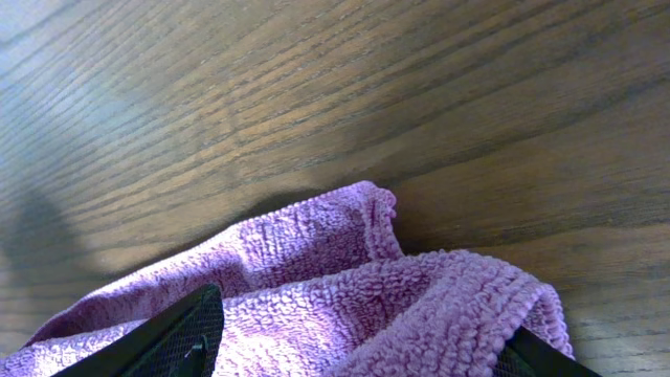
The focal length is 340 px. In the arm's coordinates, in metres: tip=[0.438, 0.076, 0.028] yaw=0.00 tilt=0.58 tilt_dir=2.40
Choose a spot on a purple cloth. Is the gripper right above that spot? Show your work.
Purple cloth: pixel (342, 308)
Going straight down, the gripper lands at: (361, 286)
Gap right in the picture ≈ -0.007 m
Gap up in the picture ≈ -0.009 m
Picture right, in the arm's axes = (cos(yaw), sin(yaw)) = (cos(0.00), sin(0.00)) = (1.000, 0.000)
Picture up, in the arm's axes = (-sin(yaw), cos(yaw)) = (0.000, 1.000)
Move = gap right × picture right + gap up × picture up = -0.007 × (1.000, 0.000) + (-0.009) × (0.000, 1.000) = (-0.007, -0.009) m
New position = tip + move = (0.438, 0.076) + (-0.007, -0.009) = (0.431, 0.067) m
Length of the move = √((-0.007)² + (-0.009)²) = 0.011 m
Lined up (within 0.02 m)? 0.011 < 0.02, so yes
